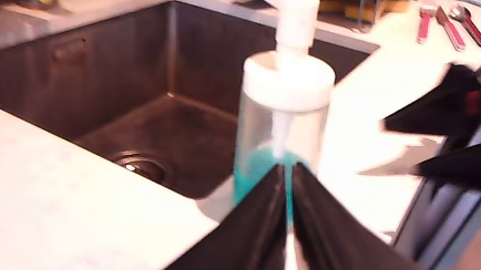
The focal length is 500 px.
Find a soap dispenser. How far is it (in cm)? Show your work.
Pixel: (287, 83)
Edge pixels: (242, 89), (329, 97)
Apparent size = √((329 − 242)² + (97 − 89)²) = 87 px
True size ≈ 5.5 cm
Distance = focal length × true size / apparent size = 500 × 5.5 / 87 = 31.6 cm
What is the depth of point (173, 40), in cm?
92.3
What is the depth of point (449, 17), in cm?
89.8
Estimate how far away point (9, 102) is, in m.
0.667
